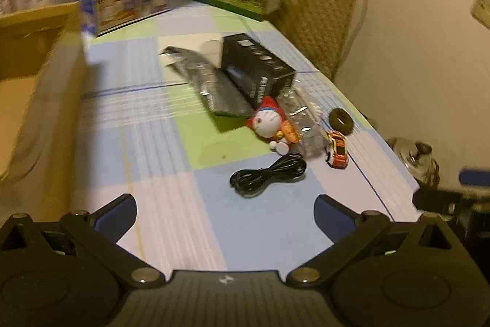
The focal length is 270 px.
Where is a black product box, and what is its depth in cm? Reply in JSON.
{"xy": [252, 67], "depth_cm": 37.8}
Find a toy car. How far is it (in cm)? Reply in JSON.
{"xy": [338, 151], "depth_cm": 35.1}
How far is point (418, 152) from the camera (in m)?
0.595
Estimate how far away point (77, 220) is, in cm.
8.3
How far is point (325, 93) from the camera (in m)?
0.476
